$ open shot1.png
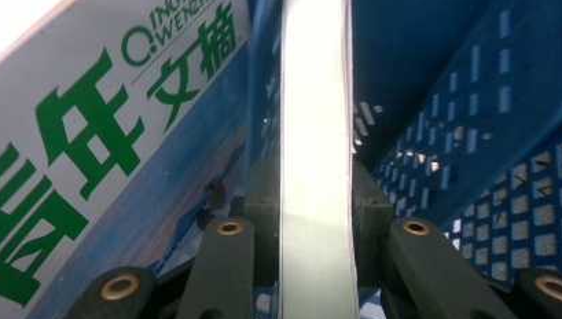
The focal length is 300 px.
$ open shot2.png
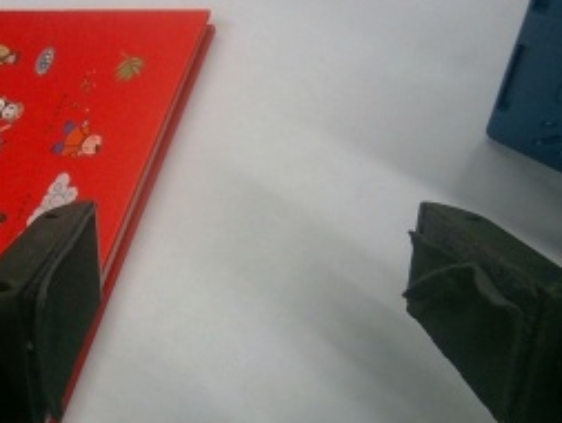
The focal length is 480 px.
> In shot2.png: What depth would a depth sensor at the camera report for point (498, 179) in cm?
15.2
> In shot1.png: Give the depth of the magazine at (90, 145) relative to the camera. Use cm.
11.1
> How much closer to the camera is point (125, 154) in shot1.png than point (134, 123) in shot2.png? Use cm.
4.3
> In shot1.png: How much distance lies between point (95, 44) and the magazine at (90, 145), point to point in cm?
3.7
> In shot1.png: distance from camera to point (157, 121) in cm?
14.0
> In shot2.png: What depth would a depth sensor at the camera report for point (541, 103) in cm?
13.2
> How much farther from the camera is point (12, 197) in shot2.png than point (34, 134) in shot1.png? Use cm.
7.8
